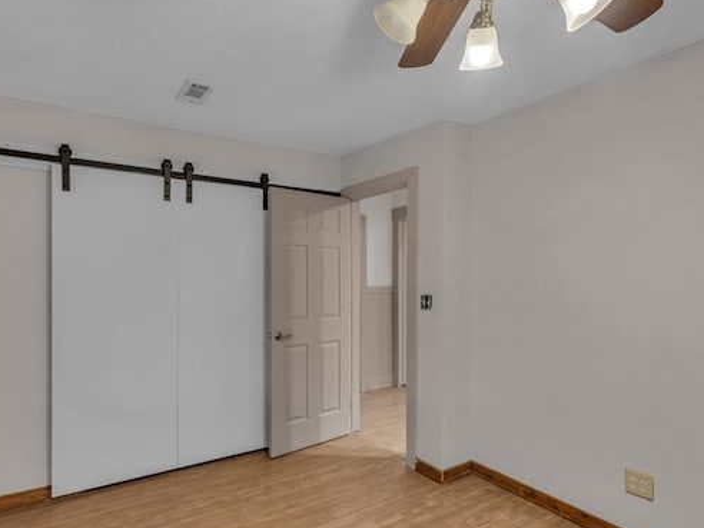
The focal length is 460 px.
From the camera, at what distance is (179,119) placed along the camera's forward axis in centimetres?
299

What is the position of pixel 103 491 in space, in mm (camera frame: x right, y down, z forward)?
(-1536, 1409, 2784)

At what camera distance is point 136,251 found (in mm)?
2974

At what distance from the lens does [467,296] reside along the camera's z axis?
307cm

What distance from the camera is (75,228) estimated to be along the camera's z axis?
2.76m

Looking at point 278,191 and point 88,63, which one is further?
point 278,191

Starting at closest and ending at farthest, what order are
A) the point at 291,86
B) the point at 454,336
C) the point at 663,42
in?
the point at 663,42, the point at 291,86, the point at 454,336

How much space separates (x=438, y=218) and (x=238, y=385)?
1.89m

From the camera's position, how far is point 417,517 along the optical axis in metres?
2.49

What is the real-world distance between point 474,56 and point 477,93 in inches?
46.1

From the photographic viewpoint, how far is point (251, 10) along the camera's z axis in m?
1.80

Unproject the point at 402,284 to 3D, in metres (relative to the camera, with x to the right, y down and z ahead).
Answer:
(0.62, 0.25, 5.58)

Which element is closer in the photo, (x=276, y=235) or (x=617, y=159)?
(x=617, y=159)

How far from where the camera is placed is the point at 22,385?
2.61 meters

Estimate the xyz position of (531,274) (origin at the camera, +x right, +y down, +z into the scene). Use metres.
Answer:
(1.07, 0.06, 2.72)

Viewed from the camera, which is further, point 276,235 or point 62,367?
point 276,235

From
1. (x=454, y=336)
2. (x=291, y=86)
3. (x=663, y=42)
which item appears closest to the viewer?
(x=663, y=42)

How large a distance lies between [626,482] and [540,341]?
803 mm

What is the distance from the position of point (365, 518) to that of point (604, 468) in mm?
1288

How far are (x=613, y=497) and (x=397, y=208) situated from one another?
3.92 meters

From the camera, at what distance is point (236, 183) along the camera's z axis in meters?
3.36

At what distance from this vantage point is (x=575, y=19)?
1.27 metres

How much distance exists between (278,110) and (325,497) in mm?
2386
